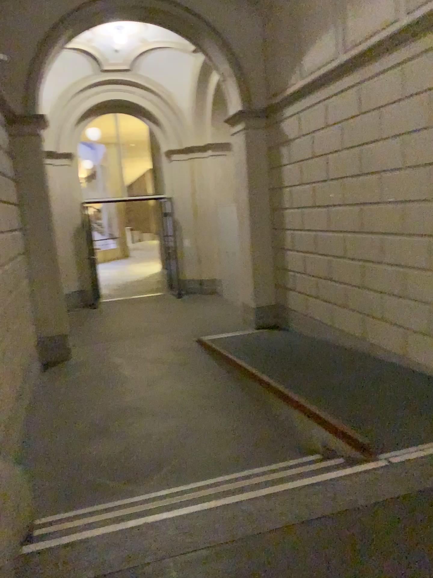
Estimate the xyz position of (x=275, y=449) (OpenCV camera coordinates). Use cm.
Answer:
(44, 123, 355)

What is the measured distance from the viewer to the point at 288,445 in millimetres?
3604

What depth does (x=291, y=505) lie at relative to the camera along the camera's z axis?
2.27 m

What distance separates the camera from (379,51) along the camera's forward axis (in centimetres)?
423

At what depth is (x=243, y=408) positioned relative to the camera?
172 inches

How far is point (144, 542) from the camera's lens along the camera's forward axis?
6.90ft

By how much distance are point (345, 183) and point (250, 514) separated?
367cm

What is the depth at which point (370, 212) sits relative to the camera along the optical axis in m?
4.65

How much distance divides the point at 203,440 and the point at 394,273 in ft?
7.51

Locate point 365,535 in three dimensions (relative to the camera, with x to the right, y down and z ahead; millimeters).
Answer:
(640, 1077, 2045)

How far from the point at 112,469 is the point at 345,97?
403 centimetres

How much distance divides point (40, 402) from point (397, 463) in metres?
3.55

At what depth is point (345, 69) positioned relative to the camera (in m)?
4.75

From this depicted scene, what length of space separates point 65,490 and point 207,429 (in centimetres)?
124

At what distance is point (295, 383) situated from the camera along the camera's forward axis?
13.5 ft

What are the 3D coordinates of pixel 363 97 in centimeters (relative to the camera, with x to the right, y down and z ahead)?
(139, -175, 451)

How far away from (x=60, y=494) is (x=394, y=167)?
3706 mm

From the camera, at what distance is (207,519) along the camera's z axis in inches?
86.9
